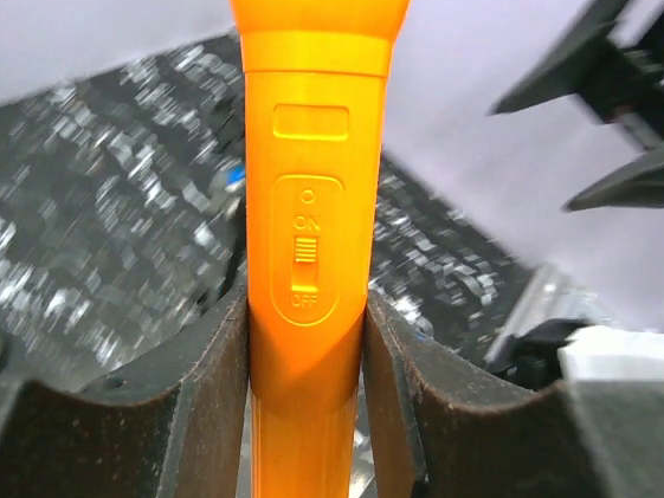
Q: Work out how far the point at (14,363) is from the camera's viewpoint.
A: 18 inches.
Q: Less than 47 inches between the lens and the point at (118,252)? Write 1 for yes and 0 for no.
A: 1
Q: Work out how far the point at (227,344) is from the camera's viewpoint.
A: 4 inches.
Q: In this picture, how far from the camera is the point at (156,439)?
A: 2 inches.
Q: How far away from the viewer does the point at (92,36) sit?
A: 27 inches.
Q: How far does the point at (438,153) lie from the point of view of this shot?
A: 32 inches.
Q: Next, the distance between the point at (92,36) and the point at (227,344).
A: 30 inches.
